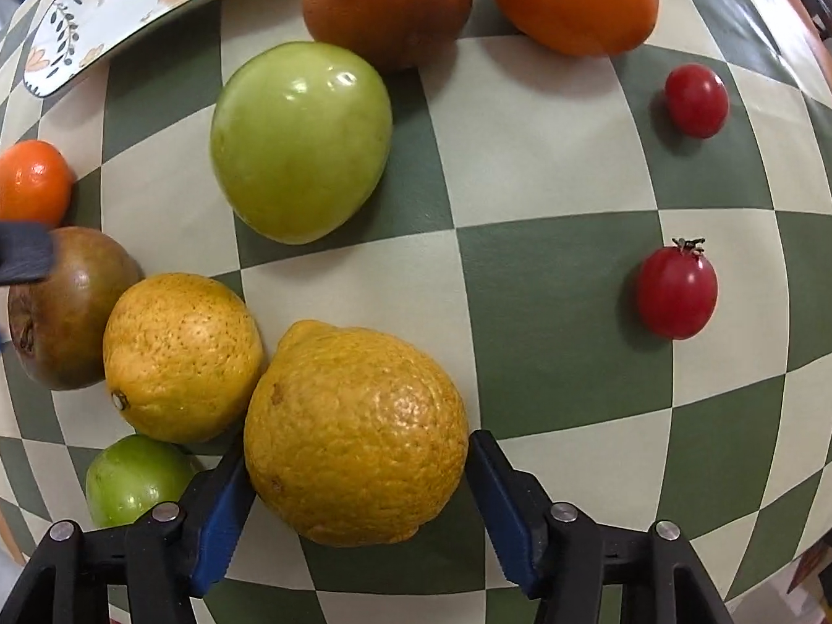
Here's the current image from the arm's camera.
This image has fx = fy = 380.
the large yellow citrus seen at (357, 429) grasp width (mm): 57
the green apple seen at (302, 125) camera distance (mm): 78
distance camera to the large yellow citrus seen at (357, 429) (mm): 81
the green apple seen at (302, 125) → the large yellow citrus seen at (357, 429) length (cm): 7
